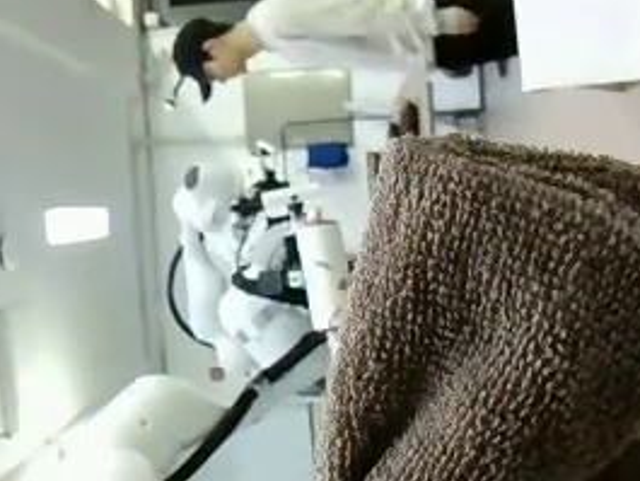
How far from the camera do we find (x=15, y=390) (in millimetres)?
3469

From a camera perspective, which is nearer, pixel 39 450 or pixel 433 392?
pixel 433 392

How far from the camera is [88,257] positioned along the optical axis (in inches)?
175.24

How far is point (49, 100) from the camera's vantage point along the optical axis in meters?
4.184

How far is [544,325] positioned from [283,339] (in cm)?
99.4

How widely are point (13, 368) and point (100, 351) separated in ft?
3.408

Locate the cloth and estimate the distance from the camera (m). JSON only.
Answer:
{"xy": [600, 412], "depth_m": 0.107}

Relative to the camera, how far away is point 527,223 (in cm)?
10.7

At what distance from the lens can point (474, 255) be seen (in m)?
0.110

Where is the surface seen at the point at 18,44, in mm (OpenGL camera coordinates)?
(-1381, 934, -3880)

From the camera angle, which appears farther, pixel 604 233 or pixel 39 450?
pixel 39 450

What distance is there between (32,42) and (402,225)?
168.59 inches

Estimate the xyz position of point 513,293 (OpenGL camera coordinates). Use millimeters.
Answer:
(24, -6, -108)

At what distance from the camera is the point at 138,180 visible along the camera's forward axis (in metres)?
5.498

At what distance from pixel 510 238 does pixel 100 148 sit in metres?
4.920

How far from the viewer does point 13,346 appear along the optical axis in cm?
348.6

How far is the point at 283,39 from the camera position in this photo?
8.514 feet

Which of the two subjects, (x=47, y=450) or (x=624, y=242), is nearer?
(x=624, y=242)
